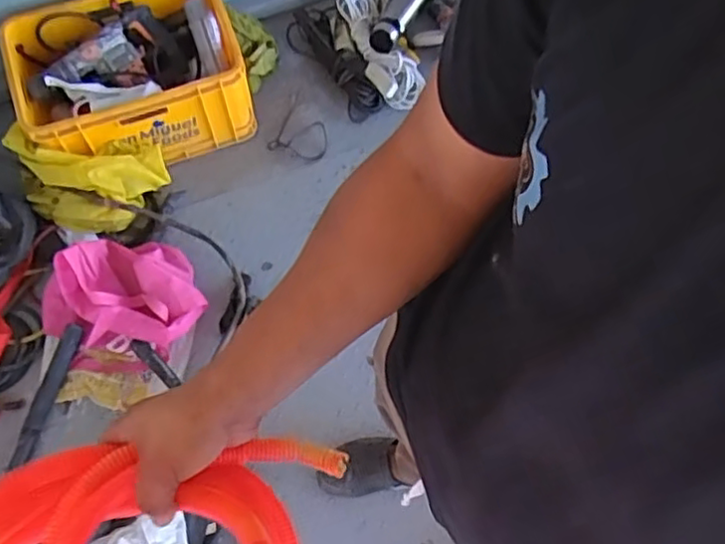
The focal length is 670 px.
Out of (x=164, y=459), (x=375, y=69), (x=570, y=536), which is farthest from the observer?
(x=375, y=69)

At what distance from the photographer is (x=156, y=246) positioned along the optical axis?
1.485 m

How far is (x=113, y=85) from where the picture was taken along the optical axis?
1.481 meters

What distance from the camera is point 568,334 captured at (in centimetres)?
27.7

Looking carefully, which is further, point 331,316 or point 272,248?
point 272,248

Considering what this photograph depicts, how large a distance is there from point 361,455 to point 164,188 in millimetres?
764

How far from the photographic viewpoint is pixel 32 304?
4.907 ft

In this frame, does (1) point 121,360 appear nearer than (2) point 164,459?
No

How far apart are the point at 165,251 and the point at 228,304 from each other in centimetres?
18.6

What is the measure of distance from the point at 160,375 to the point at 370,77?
84.4 centimetres

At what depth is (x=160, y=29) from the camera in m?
1.546

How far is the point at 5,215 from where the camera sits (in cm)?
144.3

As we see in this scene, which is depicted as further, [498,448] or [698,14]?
[498,448]

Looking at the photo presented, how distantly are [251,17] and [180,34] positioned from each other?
0.242 meters

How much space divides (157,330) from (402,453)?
56.7cm

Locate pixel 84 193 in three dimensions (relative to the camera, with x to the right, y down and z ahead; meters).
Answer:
(-0.615, -0.172, 1.473)

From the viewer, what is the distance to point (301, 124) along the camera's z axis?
5.300 feet

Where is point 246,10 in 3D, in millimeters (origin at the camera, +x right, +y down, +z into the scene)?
(-294, -655, 1710)

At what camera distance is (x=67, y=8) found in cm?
148.0

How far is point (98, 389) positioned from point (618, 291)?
4.352 ft

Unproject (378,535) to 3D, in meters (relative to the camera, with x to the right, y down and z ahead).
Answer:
(0.031, 0.530, 1.325)

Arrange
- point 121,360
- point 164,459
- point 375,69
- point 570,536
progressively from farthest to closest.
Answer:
1. point 375,69
2. point 121,360
3. point 164,459
4. point 570,536

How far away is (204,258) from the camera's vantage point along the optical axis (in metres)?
1.504
